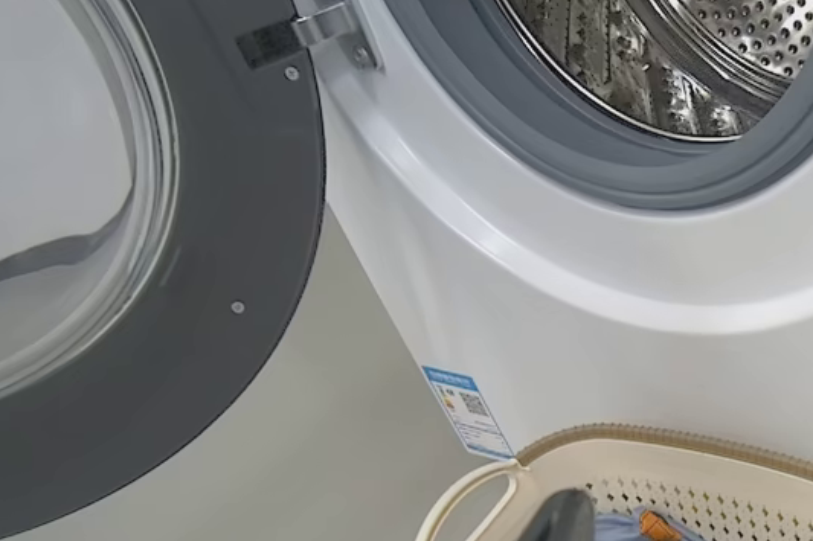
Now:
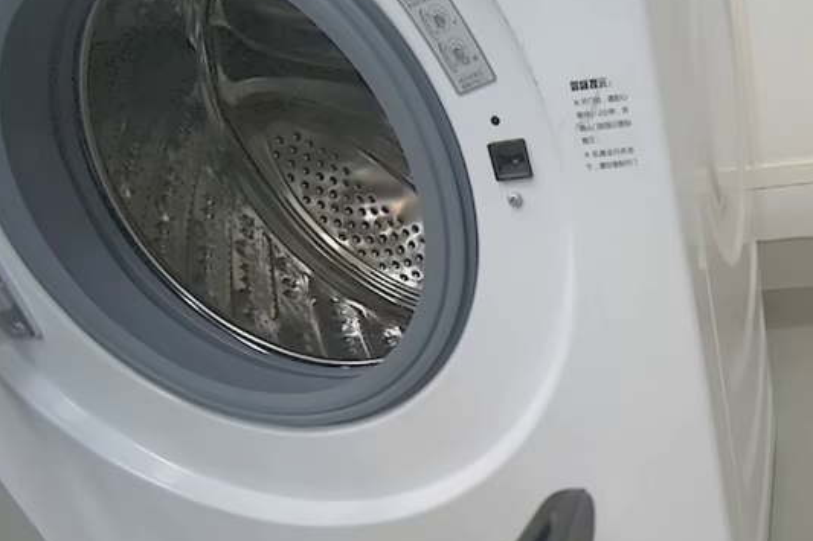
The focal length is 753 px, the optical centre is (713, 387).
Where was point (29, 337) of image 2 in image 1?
[372, 68]
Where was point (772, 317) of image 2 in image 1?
out of view
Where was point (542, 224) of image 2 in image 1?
out of view
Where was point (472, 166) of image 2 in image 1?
out of view
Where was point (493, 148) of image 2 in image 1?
out of view
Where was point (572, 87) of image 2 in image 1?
out of view
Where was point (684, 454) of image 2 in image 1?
out of view
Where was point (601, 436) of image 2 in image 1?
out of view
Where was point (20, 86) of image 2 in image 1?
out of view
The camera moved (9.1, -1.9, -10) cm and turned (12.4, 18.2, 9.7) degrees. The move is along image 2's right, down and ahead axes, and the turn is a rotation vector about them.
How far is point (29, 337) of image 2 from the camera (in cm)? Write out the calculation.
Same point in image 1: (372, 68)
Lens distortion: too large to triangulate
Depth by eye ≈ 50.3 cm
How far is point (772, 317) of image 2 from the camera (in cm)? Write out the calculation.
Same point in image 1: out of view, so can't triangulate
Depth by eye ≈ 117.0 cm
